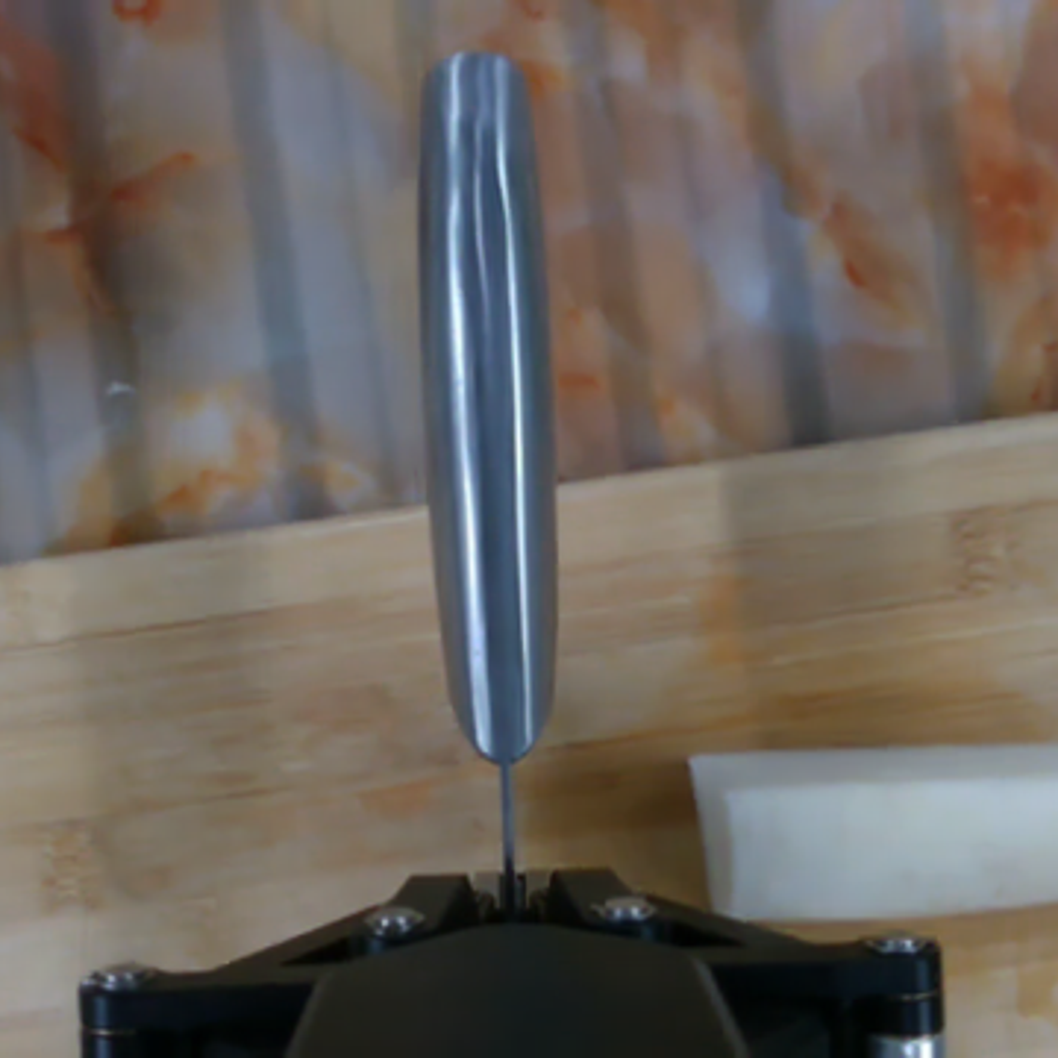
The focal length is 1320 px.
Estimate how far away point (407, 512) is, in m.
0.300
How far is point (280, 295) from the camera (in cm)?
31.4
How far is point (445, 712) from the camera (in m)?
0.296
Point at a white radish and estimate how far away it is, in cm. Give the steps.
Position in the image: (959, 827)
Endpoints: (976, 746), (980, 908)
Span in pixels = √((980 − 976)² + (908 − 746)²) = 162 px
Real span ≈ 3.3 cm
Distance from the camera = focal length × real span ÷ span in pixels = 1320 × 3.3 ÷ 162 = 26.9 cm
